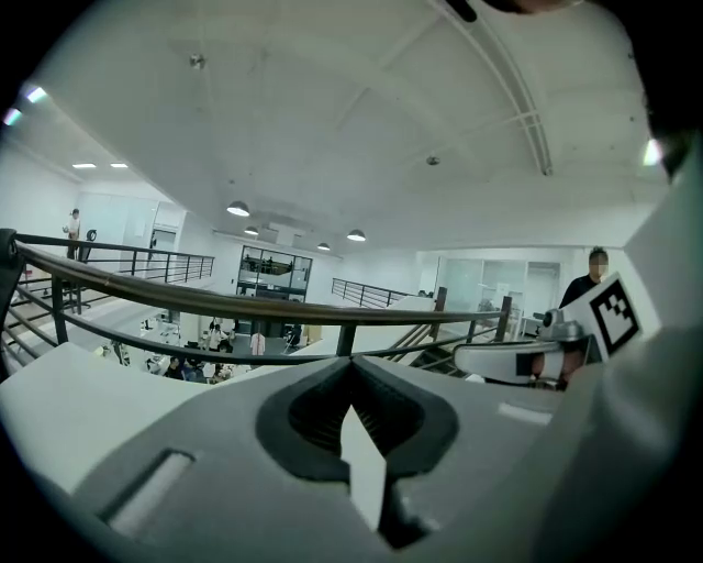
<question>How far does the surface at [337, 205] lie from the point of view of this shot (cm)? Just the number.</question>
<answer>460.5</answer>
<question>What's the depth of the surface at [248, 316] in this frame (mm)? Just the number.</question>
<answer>494</answer>
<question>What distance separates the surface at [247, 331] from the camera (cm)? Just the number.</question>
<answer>605.2</answer>
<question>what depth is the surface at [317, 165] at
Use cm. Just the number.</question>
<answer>315.6</answer>
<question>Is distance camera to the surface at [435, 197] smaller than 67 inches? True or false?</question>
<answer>false</answer>
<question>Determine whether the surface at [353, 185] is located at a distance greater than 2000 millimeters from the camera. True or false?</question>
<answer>true</answer>
